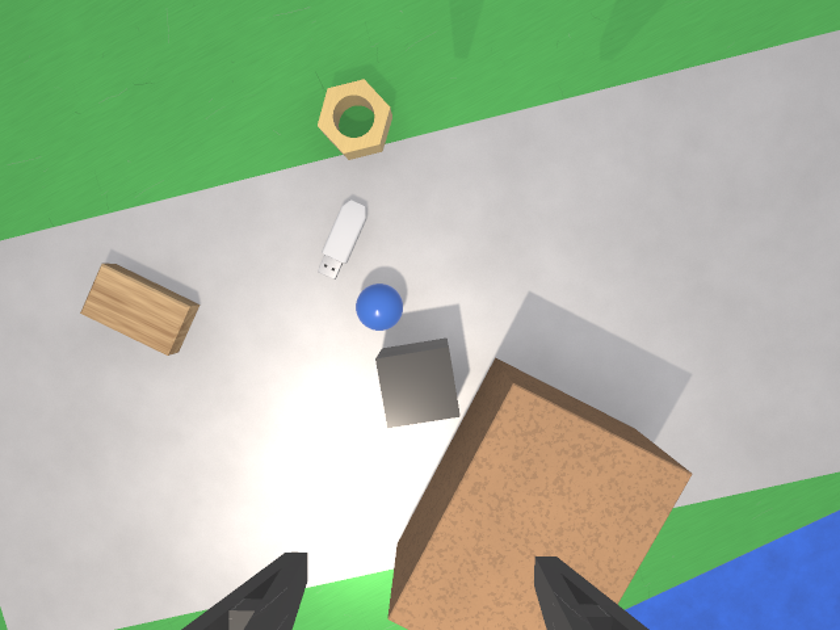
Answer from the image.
how far point [278, 385] from gripper fingers
Give it in centimetres. Just the number.
Answer: 26.1
fingertips to the plug @ [343, 238], full move in tool frame pls
Give it in centimetres. Just the number. Use signs: + is left and up and forward.
Answer: (5.0, 8.3, 23.3)
How far the fingers are from the ball @ [379, 307], in centimetres? Just the number.
Answer: 21.8
Check whether the box @ [528, 507] sits less than 30 centimeters away from the jaw tips.
Answer: Yes.
How far is the nut @ [348, 100] from the end of the gripper fingers, in centimetres? Just the number.
Answer: 28.5
How far must I translate sideways so my jaws align with the block @ [139, 309], in centimetres? Just the number. Count left as positive.
Answer: 17.5
need to line up on point [754, 42], how much each way
Give it in centimetres. Just the number. Count left and up as positive.
Answer: (-20.2, 20.2)
